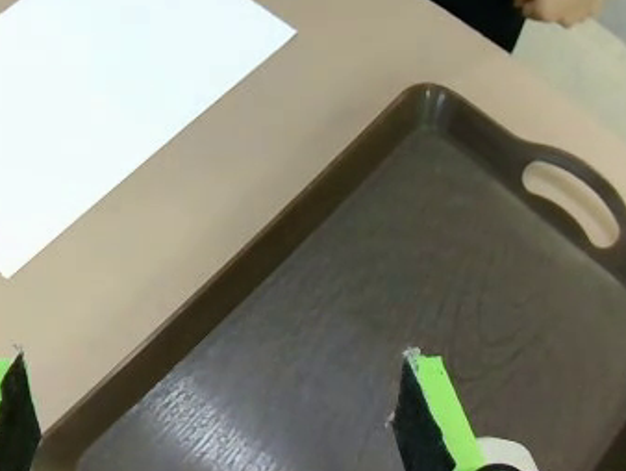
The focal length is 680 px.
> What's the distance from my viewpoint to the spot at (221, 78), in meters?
0.512 meters
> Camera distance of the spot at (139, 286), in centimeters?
45.2 centimeters
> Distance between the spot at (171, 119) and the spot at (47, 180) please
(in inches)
4.3 inches
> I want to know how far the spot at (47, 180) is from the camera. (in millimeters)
491 millimeters
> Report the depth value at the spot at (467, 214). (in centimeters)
45.1 centimeters
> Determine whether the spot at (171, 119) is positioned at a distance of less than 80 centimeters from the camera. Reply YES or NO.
YES
